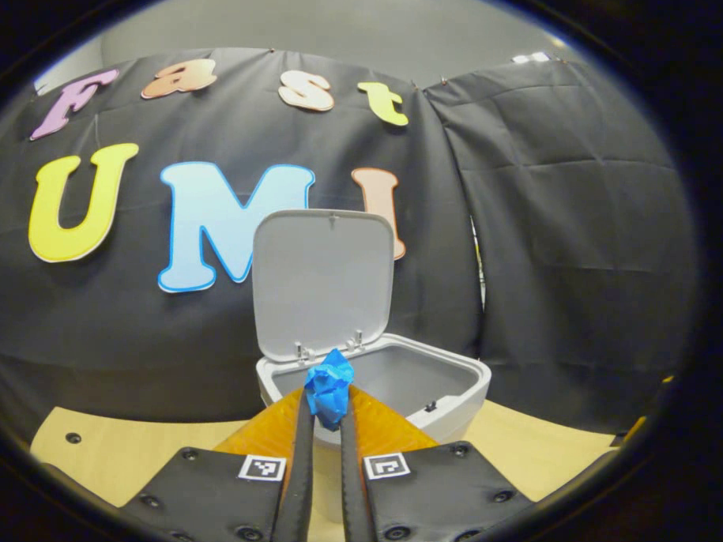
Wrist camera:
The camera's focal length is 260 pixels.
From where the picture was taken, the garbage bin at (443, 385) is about 26.3 cm away.
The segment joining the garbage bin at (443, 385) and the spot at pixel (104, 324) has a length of 65.0 cm.
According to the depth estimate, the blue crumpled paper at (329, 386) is 12.0 cm from the camera.
